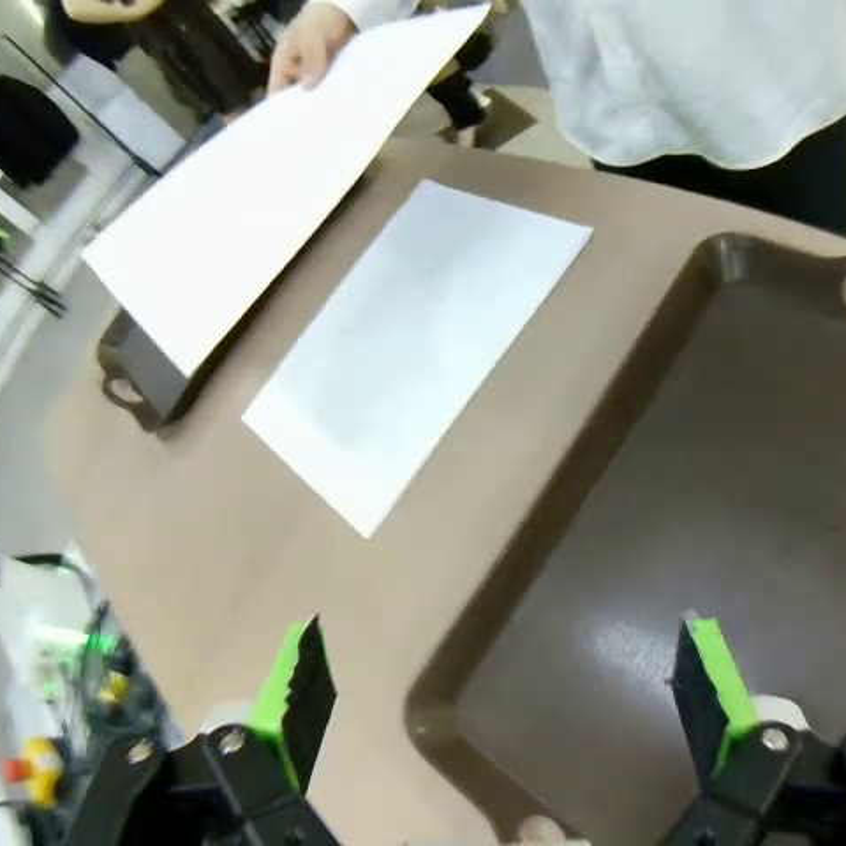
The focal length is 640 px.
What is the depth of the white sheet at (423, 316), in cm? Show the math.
Physical size ~ 29.7 cm
Edges: (303, 480), (506, 205)
Size in pixels = sqrt((506 - 303)**2 + (480 - 205)**2) = 342 px
Depth = focal length * physical size / size in pixels = 640 * 29.7 / 342 = 55.6 cm
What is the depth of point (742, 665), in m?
0.315
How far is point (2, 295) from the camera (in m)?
3.035
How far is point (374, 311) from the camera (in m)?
0.555
